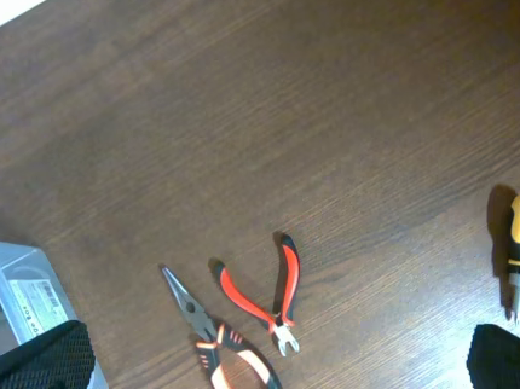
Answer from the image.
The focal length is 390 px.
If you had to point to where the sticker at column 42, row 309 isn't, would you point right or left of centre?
right
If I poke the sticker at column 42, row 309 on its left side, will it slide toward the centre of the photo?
yes
